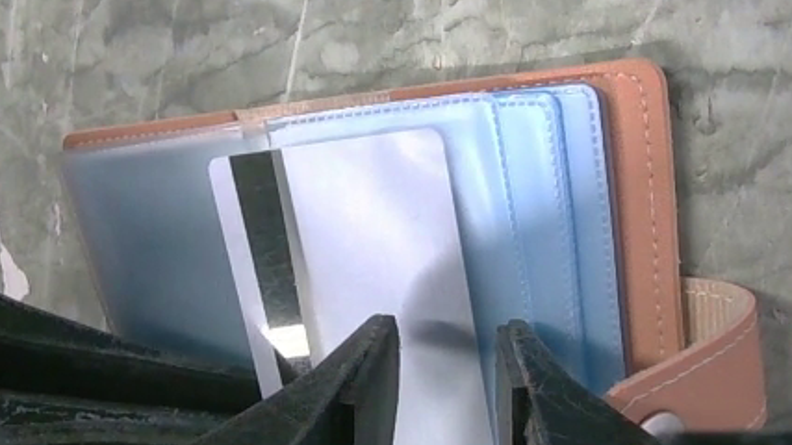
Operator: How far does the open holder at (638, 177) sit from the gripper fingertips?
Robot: ~4.7 centimetres
